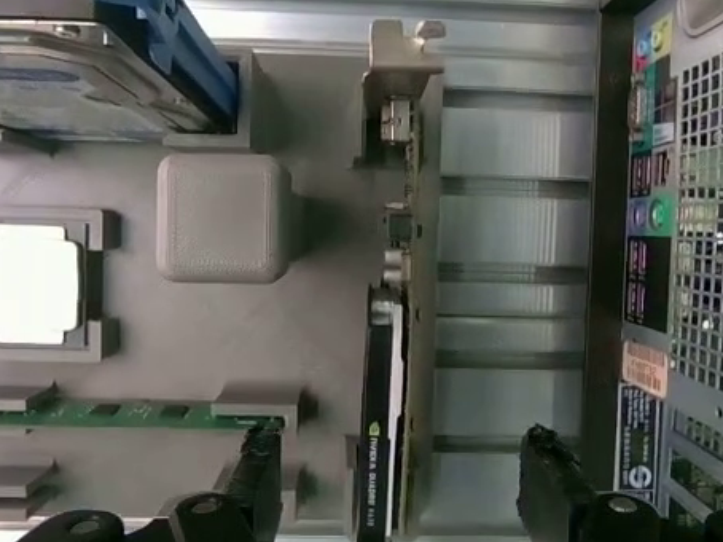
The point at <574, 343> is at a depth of 11.4 inches.
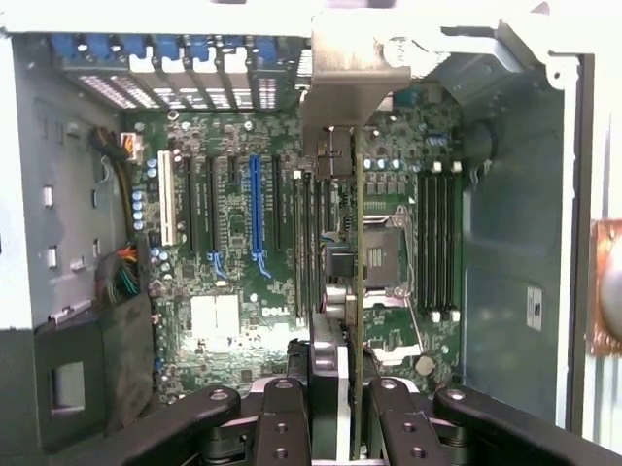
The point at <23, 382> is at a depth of 8.4 inches.
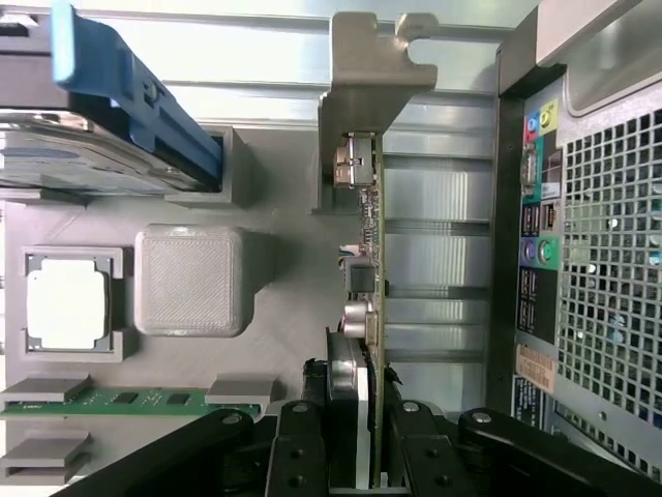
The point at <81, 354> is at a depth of 8.9 inches.
